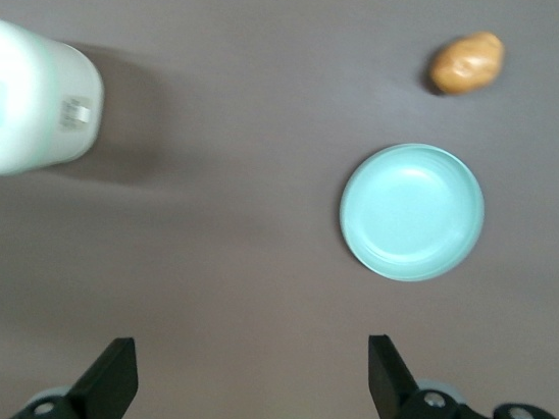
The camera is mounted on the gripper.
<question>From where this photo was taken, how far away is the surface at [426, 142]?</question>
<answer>Roughly 0.556 meters</answer>
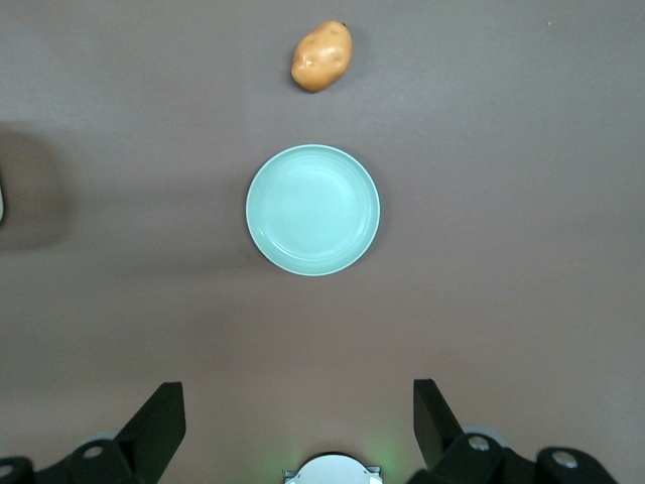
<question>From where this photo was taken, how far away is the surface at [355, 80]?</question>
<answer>Roughly 0.545 meters</answer>
